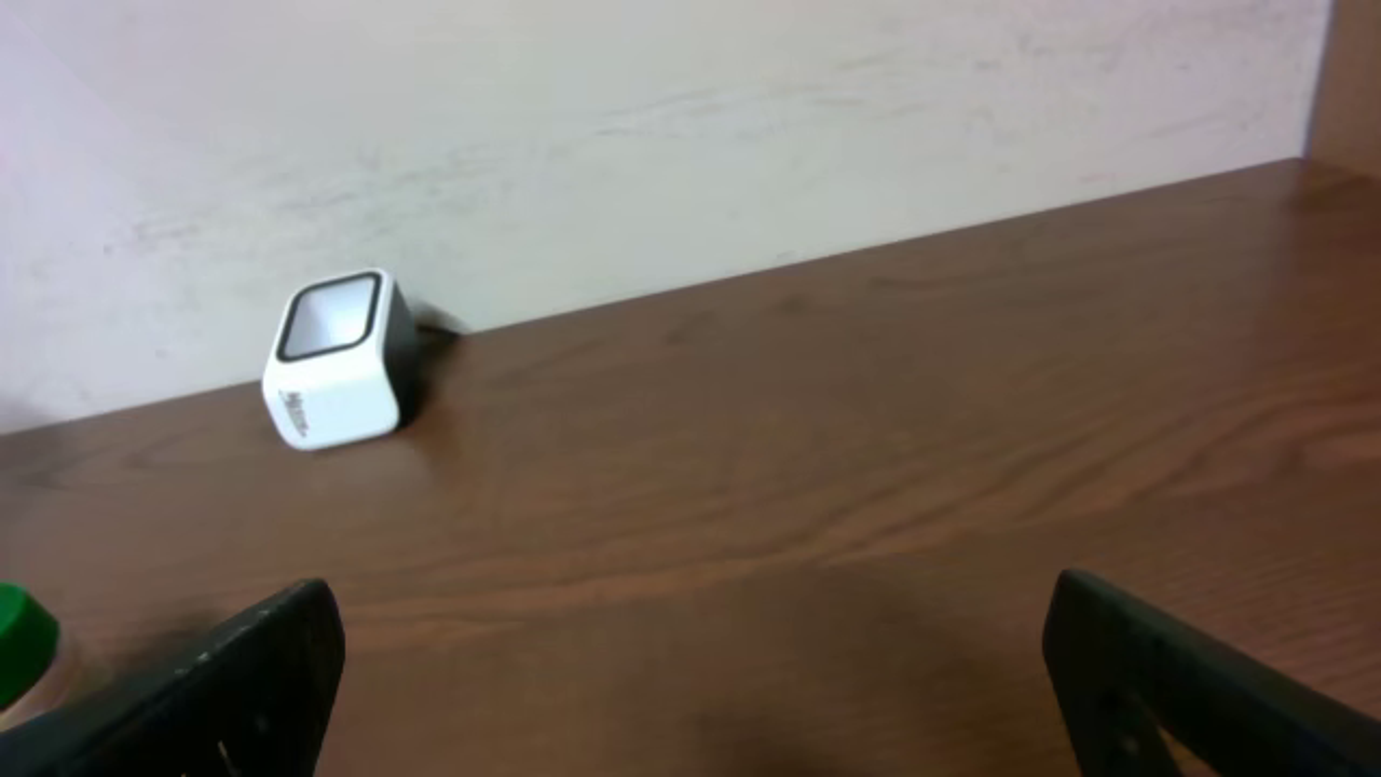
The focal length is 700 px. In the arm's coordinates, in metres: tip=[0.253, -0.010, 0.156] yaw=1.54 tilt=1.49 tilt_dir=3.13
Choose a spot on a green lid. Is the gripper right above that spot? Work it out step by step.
Green lid: at (39, 637)
Spot straight below the gripper: below the picture
Gap right in the picture: about -0.285 m
Gap up in the picture: about 0.123 m
Picture right, in the arm's axes = (cos(yaw), sin(yaw)) = (cos(1.54), sin(1.54)) = (0.031, 1.000)
Picture up, in the arm's axes = (-sin(yaw), cos(yaw)) = (-1.000, 0.031)
Move = gap right * picture right + gap up * picture up = -0.285 * (0.031, 1.000) + 0.123 * (-1.000, 0.031) = (-0.132, -0.281) m
Goal = tip + move = (0.253, -0.010) + (-0.132, -0.281) = (0.121, -0.291) m
Length of the move = sqrt((-0.132)^2 + (-0.281)^2) = 0.310 m
Lined up (within 0.02 m)? 0.310 >= 0.02, so no
